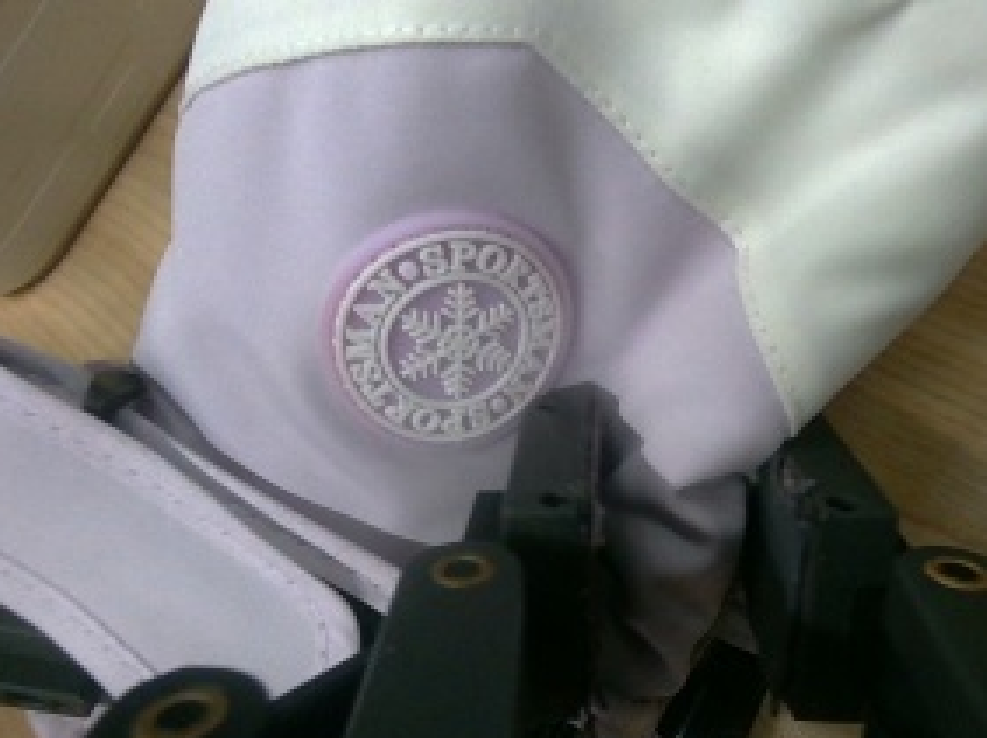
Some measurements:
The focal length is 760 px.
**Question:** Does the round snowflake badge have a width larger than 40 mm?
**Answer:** No

